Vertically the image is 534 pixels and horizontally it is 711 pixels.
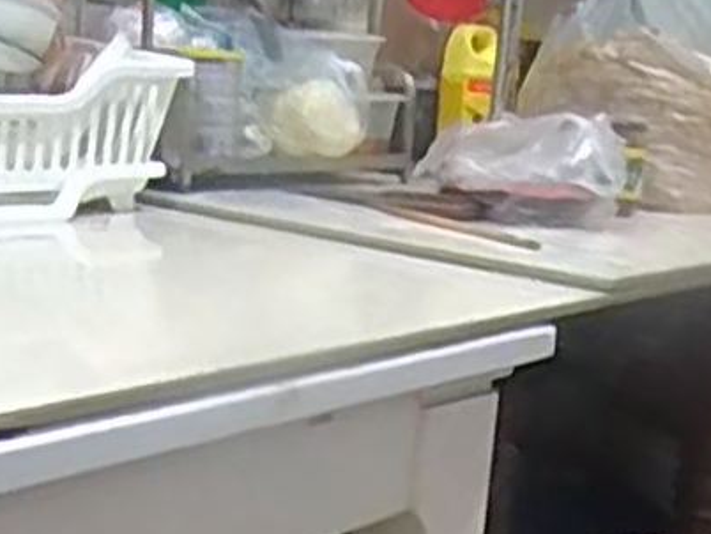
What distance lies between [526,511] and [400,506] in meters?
1.05

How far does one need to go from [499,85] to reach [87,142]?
712 mm

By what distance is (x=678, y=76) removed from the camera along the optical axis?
152.5 cm

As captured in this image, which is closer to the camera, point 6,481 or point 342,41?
point 6,481

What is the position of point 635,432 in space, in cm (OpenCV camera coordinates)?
(42.9, 25.3, 183.1)

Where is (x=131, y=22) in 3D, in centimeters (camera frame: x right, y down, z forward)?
(-26.1, -28.4, 141.0)

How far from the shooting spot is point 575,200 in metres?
1.24

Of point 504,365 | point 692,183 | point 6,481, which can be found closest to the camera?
point 6,481

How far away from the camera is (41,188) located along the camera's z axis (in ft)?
3.77

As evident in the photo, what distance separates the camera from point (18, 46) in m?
1.18

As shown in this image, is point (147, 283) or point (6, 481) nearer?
point (6, 481)

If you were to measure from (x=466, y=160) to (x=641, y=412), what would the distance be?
2.239ft

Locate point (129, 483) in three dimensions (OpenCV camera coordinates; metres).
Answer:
(-0.125, 0.120, 0.652)

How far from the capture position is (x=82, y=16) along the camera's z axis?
1.45m

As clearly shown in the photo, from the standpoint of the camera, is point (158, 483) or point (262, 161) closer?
point (158, 483)

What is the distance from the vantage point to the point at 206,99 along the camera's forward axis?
1.38m

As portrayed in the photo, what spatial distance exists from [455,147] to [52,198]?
443mm

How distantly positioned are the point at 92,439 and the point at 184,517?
0.12m

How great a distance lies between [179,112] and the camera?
1278 mm

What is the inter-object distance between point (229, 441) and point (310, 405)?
0.202ft

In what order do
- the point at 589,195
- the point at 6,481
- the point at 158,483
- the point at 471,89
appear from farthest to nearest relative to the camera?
1. the point at 471,89
2. the point at 589,195
3. the point at 158,483
4. the point at 6,481

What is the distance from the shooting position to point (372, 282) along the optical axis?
5.339 feet

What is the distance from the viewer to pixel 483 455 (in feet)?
3.06
